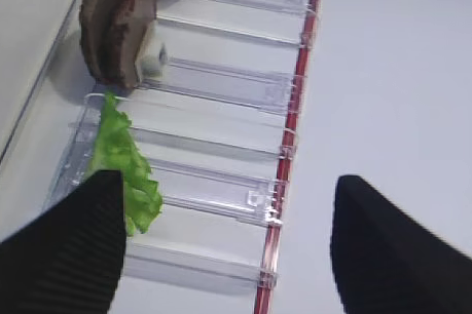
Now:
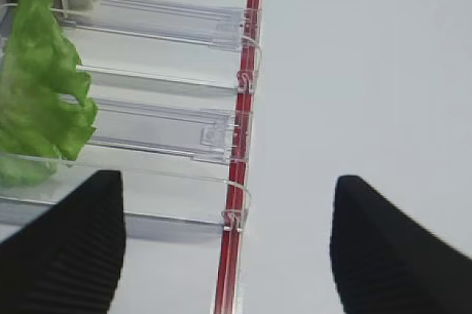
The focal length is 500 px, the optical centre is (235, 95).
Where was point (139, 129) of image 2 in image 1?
[196, 190]
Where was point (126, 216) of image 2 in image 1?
[183, 267]
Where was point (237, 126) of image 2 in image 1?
[275, 192]
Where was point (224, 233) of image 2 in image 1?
[258, 289]
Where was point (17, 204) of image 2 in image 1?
hidden
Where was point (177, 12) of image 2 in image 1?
[234, 74]
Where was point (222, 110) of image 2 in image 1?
[264, 177]
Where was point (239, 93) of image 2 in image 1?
[280, 159]
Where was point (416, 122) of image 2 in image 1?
[435, 197]
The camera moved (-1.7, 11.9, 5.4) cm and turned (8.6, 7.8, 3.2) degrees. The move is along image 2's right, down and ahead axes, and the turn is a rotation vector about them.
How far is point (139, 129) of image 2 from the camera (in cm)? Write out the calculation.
Match in image 1: (196, 190)
Lens distortion: small
Without the rotation = (196, 190) rotated by (-8.6, -7.8, -3.2) degrees = (131, 278)
Disparity in y = 278 - 129 = 149 px
Pixels from centre = 278 - 95 = 183 px
Depth = (focal length · move down - pixels from centre · move ahead) / disparity = (500 · 11.9 - 183 · 5.4) / 149 = (5950 - 988.2) / 149 = 4961.8 / 149 = 33.3 cm
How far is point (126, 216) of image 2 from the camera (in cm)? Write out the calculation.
Match in image 1: (183, 267)
Lens distortion: small
Without the rotation = (183, 267) rotated by (-8.6, -7.8, -3.2) degrees = (120, 367)
Disparity in y = 367 - 216 = 151 px
Pixels from centre = 367 - 95 = 272 px
Depth = (focal length · move down - pixels from centre · move ahead) / disparity = (500 · 11.9 - 272 · 5.4) / 151 = (5950 - 1468.8) / 151 = 4481.2 / 151 = 29.7 cm
